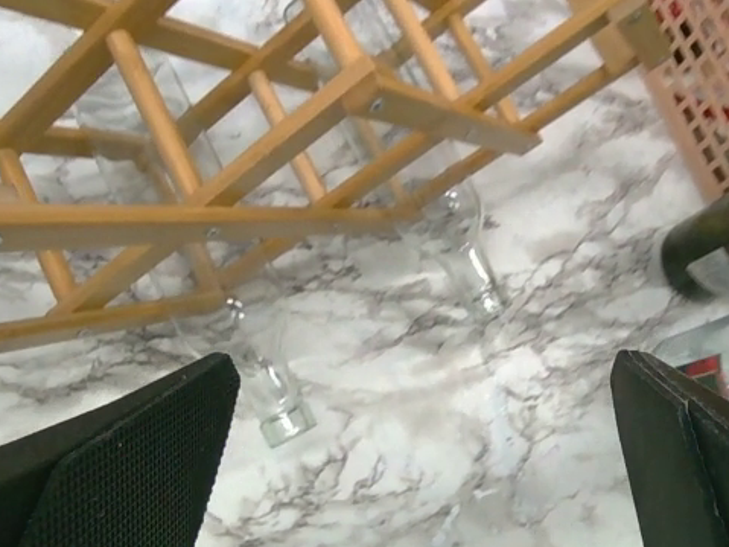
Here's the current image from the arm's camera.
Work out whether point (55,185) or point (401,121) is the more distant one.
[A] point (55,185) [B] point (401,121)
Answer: A
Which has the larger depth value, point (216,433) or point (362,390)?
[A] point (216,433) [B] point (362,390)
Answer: B
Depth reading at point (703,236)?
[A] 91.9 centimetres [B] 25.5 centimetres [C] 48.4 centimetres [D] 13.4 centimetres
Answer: C
